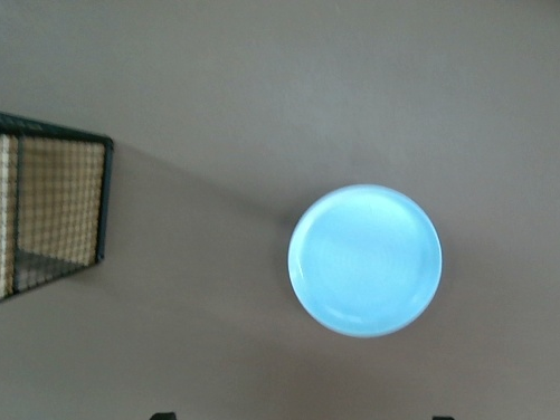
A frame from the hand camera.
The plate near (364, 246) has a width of 7.3 inches.
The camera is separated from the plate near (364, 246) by 20.9 inches.
